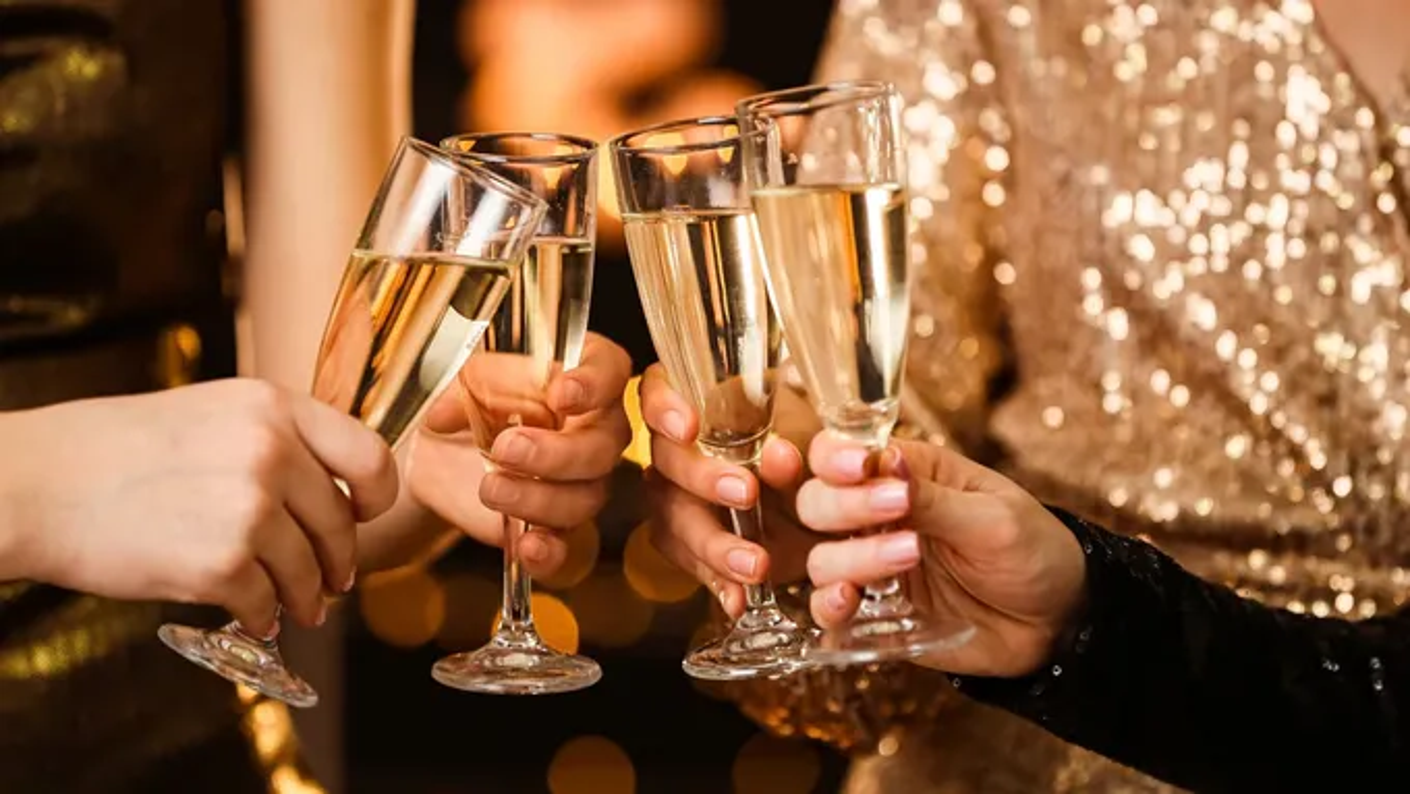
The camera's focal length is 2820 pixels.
**Question:** Check the length of the champagne flute at (844,299). Measure in m.
**Answer:** 0.200

**Question:** what is distance of the champagne flute at (844,299) to the camera
Measure in m.
**Answer:** 0.972

